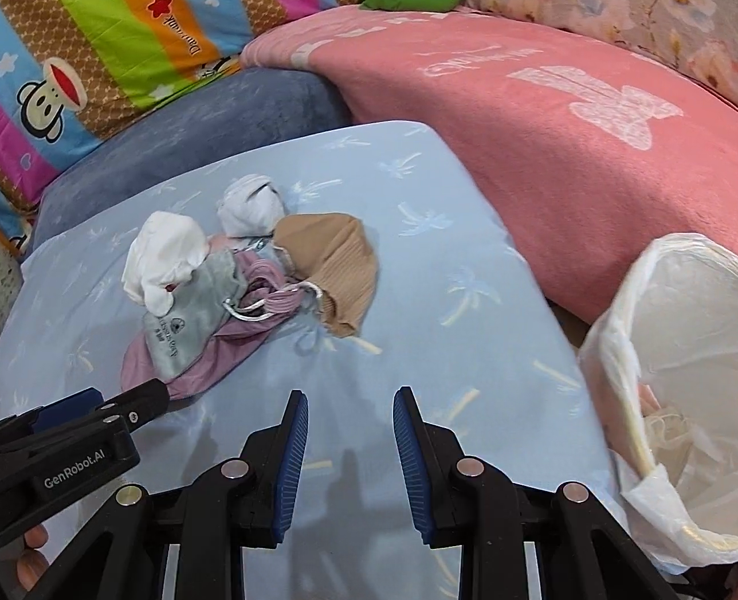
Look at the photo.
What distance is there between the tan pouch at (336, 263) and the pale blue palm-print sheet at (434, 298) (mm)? approximately 69 mm
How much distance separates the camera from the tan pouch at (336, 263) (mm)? approximately 226 mm
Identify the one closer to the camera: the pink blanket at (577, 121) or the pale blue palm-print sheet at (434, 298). the pale blue palm-print sheet
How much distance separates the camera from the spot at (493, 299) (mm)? approximately 231 mm
